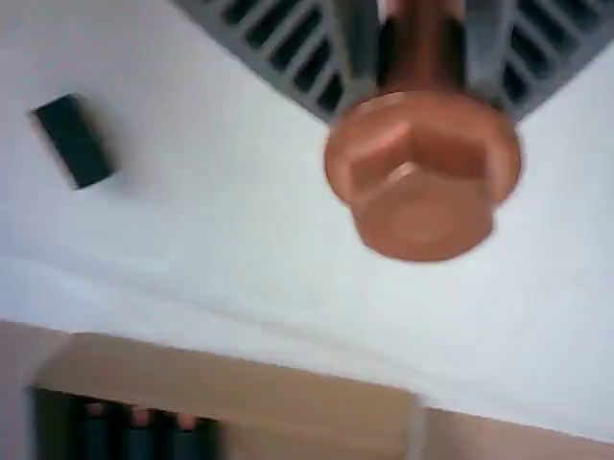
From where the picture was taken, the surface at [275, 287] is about 30.9 centimeters away.
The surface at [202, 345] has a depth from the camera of 30.1 centimeters.
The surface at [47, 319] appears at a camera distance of 30.1 centimeters.
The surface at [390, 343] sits 30.3 centimeters from the camera.
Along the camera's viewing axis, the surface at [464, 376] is 30.0 centimeters out.
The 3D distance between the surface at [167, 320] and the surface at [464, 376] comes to 21.0 centimeters.
